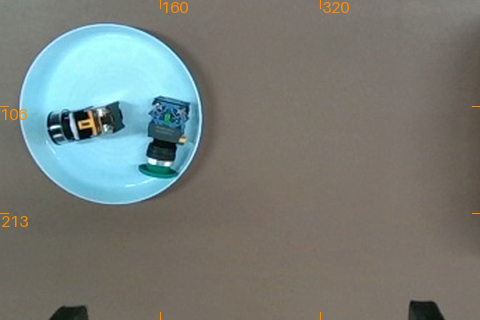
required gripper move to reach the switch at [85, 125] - 18.6 cm left / 1.5 cm up / 36.4 cm forward.
